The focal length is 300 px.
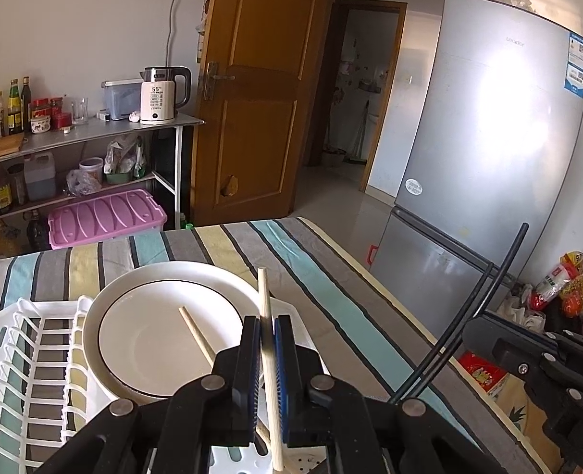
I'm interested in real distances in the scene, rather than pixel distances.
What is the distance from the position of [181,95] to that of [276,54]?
1.951 ft

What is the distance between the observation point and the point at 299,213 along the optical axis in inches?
87.94

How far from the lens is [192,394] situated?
69 millimetres

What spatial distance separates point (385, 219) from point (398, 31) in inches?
70.84

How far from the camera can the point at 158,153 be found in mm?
1395

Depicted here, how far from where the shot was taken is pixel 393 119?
252.7 cm

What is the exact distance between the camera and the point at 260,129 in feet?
5.084

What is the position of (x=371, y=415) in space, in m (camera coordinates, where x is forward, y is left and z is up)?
(0.068, -0.023, -0.048)

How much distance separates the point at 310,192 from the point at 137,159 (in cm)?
164.4

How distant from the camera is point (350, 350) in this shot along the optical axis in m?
0.321

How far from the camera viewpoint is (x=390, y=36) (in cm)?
243.4

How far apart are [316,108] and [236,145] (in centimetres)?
181.0

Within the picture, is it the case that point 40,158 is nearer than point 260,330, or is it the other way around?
point 260,330

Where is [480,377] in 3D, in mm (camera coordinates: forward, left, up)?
(921, -781, -552)

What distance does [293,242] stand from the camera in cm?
49.5

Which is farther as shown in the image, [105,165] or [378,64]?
[378,64]

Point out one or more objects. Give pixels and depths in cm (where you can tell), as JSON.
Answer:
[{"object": "striped tablecloth", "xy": [320, 276], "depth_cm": 43.1}, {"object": "kettle", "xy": [161, 94], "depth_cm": 97.6}, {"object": "silver fridge", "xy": [488, 162], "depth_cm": 68.5}, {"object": "white bowl", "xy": [157, 324], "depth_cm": 23.1}, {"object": "white drying rack", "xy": [8, 392]}, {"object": "wooden door", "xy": [258, 70], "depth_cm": 133.4}]

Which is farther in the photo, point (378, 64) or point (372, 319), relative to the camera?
point (378, 64)
